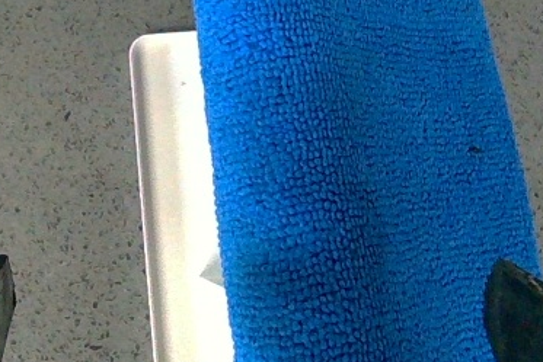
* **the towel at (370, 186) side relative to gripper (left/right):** Right.
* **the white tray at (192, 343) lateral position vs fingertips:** 0.3 inches to the left.
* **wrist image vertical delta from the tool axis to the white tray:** 5.4 inches down.
